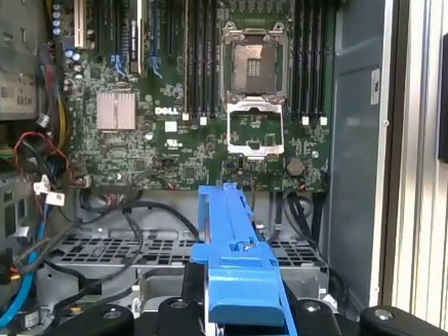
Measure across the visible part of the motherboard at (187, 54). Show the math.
Real size: about 31.5 cm
Endpoints: (61, 53), (333, 57)
Size in pixels = sqrt((333 - 61)^2 + (57 - 53)^2) = 272 px
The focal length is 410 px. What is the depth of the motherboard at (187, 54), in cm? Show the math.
Distance = focal length * real size / size in pixels = 410 * 31.5 / 272 = 47.5 cm
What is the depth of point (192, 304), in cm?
11.1
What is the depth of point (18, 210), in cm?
40.3
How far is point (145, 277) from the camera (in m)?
0.382
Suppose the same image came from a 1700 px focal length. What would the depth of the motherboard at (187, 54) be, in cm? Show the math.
Distance = focal length * real size / size in pixels = 1700 * 31.5 / 272 = 196.9 cm
